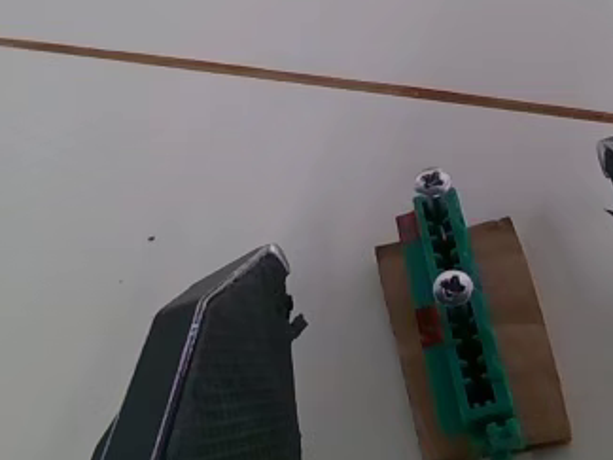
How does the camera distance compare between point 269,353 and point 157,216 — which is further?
point 157,216

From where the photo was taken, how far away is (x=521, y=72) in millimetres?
151

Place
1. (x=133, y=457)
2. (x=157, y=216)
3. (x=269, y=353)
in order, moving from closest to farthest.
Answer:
(x=133, y=457) < (x=269, y=353) < (x=157, y=216)

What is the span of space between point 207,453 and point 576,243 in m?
0.082

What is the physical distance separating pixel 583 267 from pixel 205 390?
0.077 meters

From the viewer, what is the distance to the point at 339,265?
0.135 metres

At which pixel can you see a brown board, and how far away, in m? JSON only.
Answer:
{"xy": [528, 358], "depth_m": 0.116}

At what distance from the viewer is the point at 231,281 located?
0.092 metres

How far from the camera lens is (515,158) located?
14.0cm

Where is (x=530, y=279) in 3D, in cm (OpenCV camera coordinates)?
(3.8, 0.8, 12.4)

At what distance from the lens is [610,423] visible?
110 mm

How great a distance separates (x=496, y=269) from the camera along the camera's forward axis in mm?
125

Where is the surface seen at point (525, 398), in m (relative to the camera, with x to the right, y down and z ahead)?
(0.033, 0.026, 0.112)

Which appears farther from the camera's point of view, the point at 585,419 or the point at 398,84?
the point at 398,84

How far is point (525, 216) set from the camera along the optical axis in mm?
132

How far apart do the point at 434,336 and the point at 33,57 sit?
0.418ft

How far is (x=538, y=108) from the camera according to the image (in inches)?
5.79
